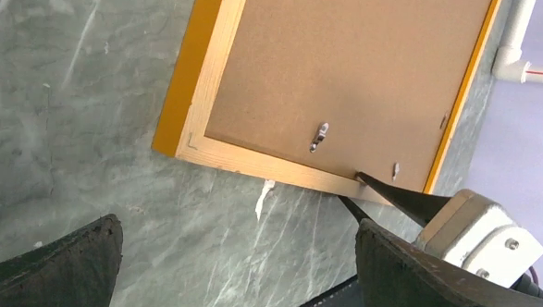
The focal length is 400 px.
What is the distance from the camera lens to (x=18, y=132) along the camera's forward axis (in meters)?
0.149

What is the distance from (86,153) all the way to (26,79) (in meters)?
0.039

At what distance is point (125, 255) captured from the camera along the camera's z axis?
0.202m

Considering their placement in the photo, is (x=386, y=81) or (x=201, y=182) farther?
(x=386, y=81)

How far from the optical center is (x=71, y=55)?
0.518ft

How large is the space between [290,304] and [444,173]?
15.00 inches

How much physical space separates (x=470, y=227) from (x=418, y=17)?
0.798 feet

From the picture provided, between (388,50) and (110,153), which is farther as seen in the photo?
(388,50)

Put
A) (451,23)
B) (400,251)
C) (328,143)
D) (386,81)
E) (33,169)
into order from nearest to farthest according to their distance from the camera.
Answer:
(400,251)
(33,169)
(328,143)
(386,81)
(451,23)

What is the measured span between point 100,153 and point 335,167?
0.652ft

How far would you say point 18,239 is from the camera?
0.519 ft

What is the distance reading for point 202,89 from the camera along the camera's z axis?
0.623 ft

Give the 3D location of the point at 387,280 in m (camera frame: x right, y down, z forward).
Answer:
(0.033, 0.036, 0.112)

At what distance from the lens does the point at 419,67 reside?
0.406 metres

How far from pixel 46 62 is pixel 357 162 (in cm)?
26.7

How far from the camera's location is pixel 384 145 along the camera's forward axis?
39.4 cm

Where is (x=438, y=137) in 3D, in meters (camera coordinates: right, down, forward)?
(0.217, -0.020, 0.529)

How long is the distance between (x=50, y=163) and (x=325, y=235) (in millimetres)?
262

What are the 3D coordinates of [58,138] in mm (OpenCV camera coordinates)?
(-88, -6, 161)

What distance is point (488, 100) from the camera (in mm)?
715

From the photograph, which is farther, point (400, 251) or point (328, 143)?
point (328, 143)

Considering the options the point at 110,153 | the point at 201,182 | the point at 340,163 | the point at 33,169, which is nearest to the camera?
the point at 33,169

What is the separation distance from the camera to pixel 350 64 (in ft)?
0.988
